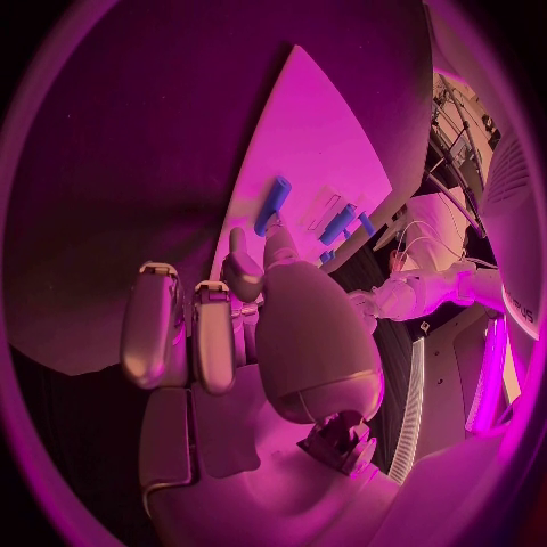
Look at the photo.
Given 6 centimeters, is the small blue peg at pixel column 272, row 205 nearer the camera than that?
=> no
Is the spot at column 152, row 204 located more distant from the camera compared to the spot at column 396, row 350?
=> no
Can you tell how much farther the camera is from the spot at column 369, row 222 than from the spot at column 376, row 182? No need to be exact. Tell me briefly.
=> It's 5 centimeters deeper.
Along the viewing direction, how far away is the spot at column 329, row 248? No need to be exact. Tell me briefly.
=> 36 centimeters, roughly.
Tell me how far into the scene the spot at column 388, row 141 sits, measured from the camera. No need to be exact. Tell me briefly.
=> Its depth is about 14 centimeters.
